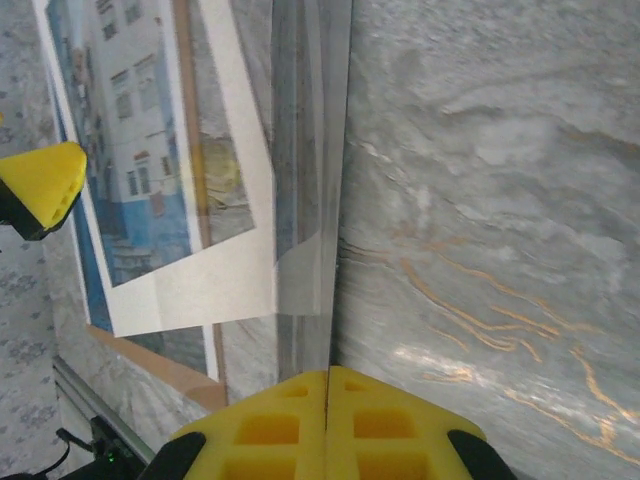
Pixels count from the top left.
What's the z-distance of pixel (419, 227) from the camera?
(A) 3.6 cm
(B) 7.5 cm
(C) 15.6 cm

(C)

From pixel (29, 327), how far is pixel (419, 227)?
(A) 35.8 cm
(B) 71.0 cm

(B)

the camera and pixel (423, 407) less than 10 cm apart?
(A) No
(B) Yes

(B)

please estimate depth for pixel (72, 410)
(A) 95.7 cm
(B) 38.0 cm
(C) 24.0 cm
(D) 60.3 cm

(D)

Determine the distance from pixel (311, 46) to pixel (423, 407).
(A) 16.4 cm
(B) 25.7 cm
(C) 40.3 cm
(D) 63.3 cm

(A)

